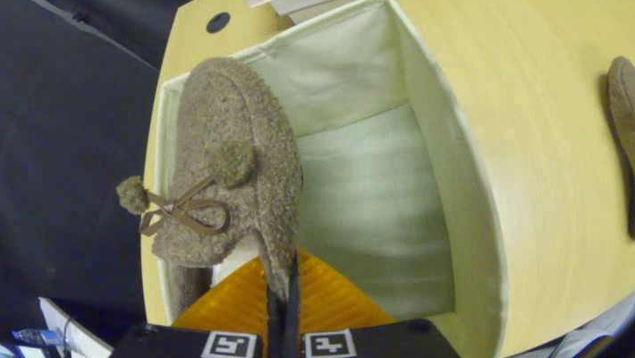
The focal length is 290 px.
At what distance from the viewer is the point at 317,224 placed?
313 millimetres

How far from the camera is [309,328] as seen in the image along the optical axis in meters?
0.088

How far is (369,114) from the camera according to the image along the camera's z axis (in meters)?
0.310

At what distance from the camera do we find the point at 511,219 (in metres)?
0.249

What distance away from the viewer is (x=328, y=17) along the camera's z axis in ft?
0.534

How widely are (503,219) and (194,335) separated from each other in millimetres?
288

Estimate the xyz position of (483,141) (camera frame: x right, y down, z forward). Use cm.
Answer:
(17.8, -3.9, 27.5)

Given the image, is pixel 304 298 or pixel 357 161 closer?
pixel 304 298

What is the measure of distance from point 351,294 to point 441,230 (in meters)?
0.194

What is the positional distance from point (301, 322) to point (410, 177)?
23.2 centimetres

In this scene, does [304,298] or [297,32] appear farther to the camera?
[297,32]

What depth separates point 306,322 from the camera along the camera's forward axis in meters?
0.091

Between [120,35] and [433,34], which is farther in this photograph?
[120,35]

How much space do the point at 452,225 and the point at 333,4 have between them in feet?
1.143

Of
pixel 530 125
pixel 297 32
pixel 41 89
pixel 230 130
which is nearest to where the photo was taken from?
pixel 230 130

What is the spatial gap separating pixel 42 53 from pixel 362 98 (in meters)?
0.763

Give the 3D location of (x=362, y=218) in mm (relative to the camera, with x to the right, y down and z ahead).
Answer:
(47, 48, 300)

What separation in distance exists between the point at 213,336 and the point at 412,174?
26.1 cm

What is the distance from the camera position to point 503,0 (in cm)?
28.6

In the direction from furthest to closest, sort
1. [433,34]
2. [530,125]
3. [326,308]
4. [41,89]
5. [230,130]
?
[41,89] → [433,34] → [530,125] → [230,130] → [326,308]

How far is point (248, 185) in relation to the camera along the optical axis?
0.123 meters

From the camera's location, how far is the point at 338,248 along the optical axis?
0.301m

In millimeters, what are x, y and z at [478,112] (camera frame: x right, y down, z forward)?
(180, -77, 282)
